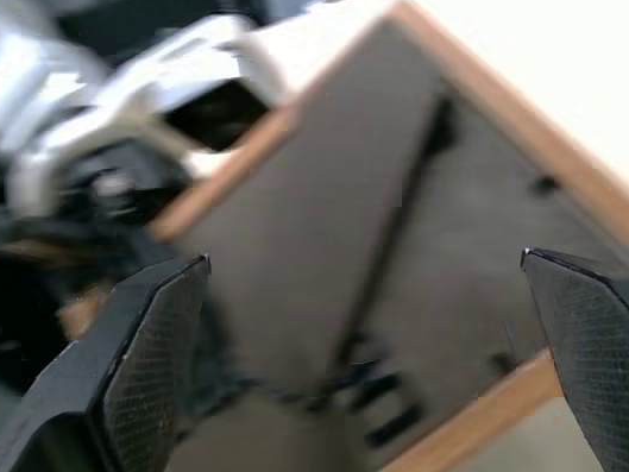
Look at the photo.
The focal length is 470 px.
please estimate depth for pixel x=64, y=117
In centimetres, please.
19.7 centimetres
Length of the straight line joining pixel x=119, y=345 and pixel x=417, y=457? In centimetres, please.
9.9 centimetres
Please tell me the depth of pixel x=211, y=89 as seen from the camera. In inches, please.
7.2 inches
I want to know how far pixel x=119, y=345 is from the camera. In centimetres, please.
6.5 centimetres
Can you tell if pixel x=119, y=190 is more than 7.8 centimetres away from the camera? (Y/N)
Y
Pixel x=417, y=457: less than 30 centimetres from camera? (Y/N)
Y
